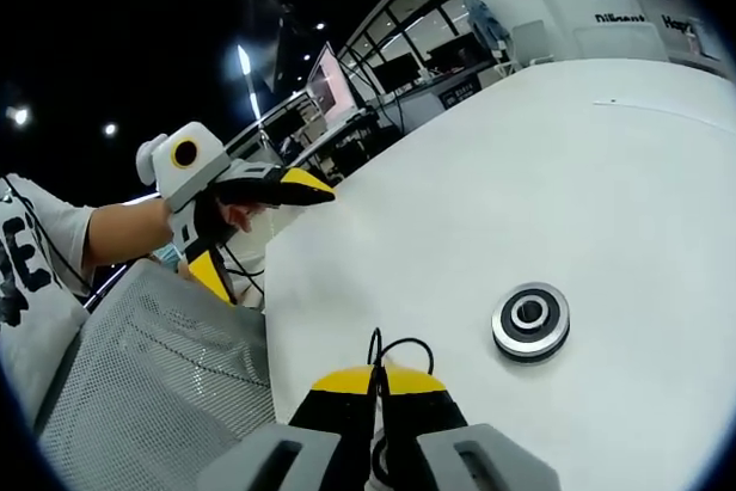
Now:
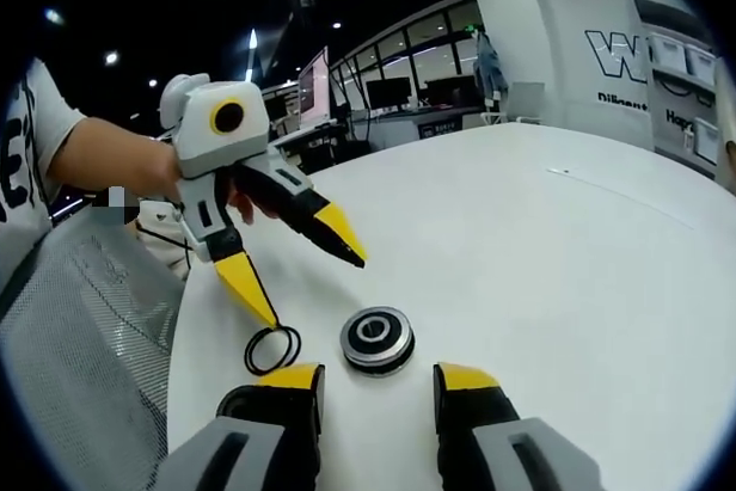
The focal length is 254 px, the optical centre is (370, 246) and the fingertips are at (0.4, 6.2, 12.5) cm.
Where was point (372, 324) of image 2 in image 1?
[526, 306]
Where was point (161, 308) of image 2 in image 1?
[242, 345]
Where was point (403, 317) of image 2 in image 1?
[558, 294]
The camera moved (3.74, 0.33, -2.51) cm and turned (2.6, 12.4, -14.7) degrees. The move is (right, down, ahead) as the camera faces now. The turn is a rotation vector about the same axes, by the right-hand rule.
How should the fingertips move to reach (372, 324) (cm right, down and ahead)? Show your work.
In image 1: (526, 306)
Lens distortion: too large to triangulate
Depth by eye ≈ 14.3 cm
Right of the camera = (x − centre x) × depth / focal length = (372 − 370) × 14.3 / 254 = 0.1 cm
Down from the camera = (y − centre y) × depth / focal length = (324 − 246) × 14.3 / 254 = 4.4 cm
From the fingertips = (right, down, depth) − fingertips = (0.1, 4.4, 14.3) − (0.4, 6.2, 12.5) = (-0.3, -1.8, 1.8) cm
Between the fingers? no
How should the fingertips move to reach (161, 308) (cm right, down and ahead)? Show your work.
In image 1: (242, 345)
Lens distortion: too large to triangulate
Depth by eye ≈ 21.9 cm
Right of the camera ≈ -24.8 cm
Down from the camera ≈ 7.4 cm
From the fingertips = (right, down, depth) − fingertips = (-24.8, 7.4, 21.9) − (0.4, 6.2, 12.5) = (-25.2, 1.2, 9.4) cm
Between the fingers? no
